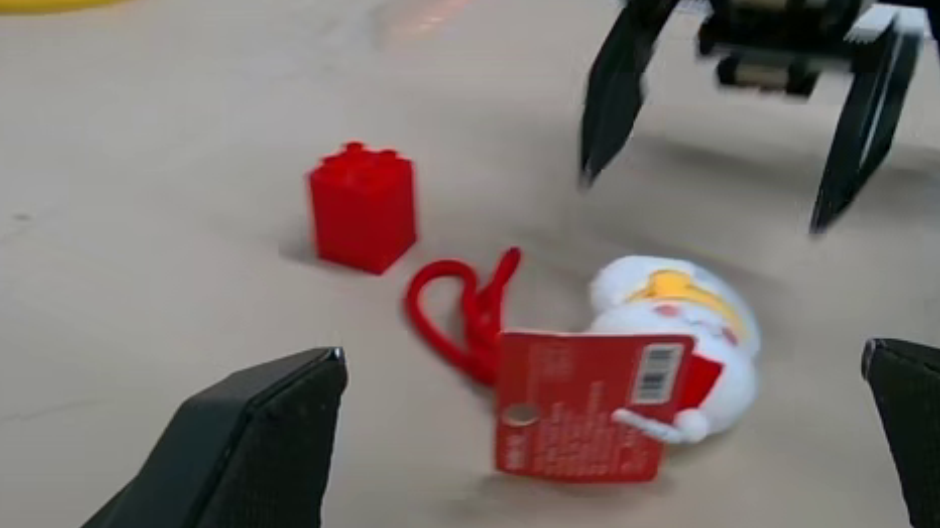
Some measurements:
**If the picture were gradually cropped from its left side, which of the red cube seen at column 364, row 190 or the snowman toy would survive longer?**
the snowman toy

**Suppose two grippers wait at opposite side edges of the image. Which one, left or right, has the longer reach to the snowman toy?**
left

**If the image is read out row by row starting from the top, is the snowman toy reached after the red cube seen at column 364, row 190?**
yes

